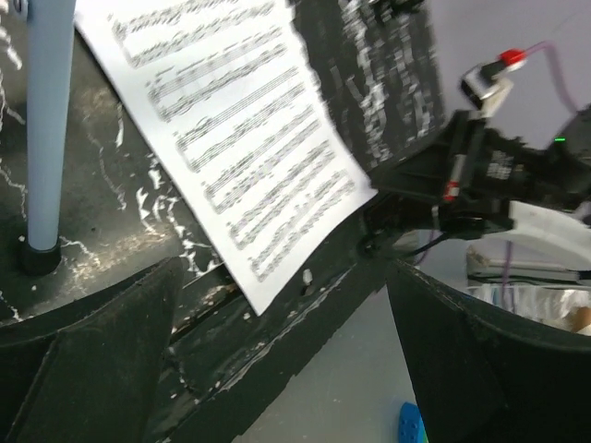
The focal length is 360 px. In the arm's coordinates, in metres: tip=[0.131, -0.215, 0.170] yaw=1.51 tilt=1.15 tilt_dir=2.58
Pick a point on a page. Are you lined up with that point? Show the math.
Page: pixel (214, 82)
Where the gripper would land, going straight down: (121, 256)
Error right in the image ≈ 0.071 m
Error up in the image ≈ 0.148 m
Image right, in the arm's axes = (cos(yaw), sin(yaw)) = (cos(1.51), sin(1.51)) = (0.061, 0.998)
Image up, in the arm's axes = (-sin(yaw), cos(yaw)) = (-0.998, 0.061)
Move = error right × image right + error up × image up = 0.071 × (0.061, 0.998) + 0.148 × (-0.998, 0.061) = (-0.143, 0.080) m
Target = tip + move = (0.131, -0.215) + (-0.143, 0.080) = (-0.012, -0.135) m
Distance to move = √((-0.143)² + 0.080²) = 0.164 m
Lined up (within 0.02 m)? 0.164 ≥ 0.02, so no
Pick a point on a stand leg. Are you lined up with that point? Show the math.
Stand leg: pixel (50, 20)
Where the gripper would land, going straight down: (121, 256)
Error right in the image ≈ -0.080 m
Error up in the image ≈ 0.079 m
Image right, in the arm's axes = (cos(yaw), sin(yaw)) = (cos(1.51), sin(1.51)) = (0.061, 0.998)
Image up, in the arm's axes = (-sin(yaw), cos(yaw)) = (-0.998, 0.061)
Move = error right × image right + error up × image up = -0.080 × (0.061, 0.998) + 0.079 × (-0.998, 0.061) = (-0.084, -0.075) m
Target = tip + move = (0.131, -0.215) + (-0.084, -0.075) = (0.047, -0.290) m
Distance to move = √((-0.084)² + (-0.075)²) = 0.113 m
Lined up (within 0.02 m)? 0.113 ≥ 0.02, so no
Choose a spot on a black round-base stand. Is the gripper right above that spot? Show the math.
Black round-base stand: pixel (38, 263)
Where the gripper would land, going straight down: (121, 256)
Error right in the image ≈ -0.054 m
Error up in the image ≈ -0.002 m
Image right, in the arm's axes = (cos(yaw), sin(yaw)) = (cos(1.51), sin(1.51)) = (0.061, 0.998)
Image up, in the arm's axes = (-sin(yaw), cos(yaw)) = (-0.998, 0.061)
Move = error right × image right + error up × image up = -0.054 × (0.061, 0.998) + (-0.002) × (-0.998, 0.061) = (-0.001, -0.054) m
Target = tip + move = (0.131, -0.215) + (-0.001, -0.054) = (0.130, -0.269) m
Distance to move = √((-0.001)² + (-0.054)²) = 0.054 m
Lined up (within 0.02 m)? 0.054 ≥ 0.02, so no
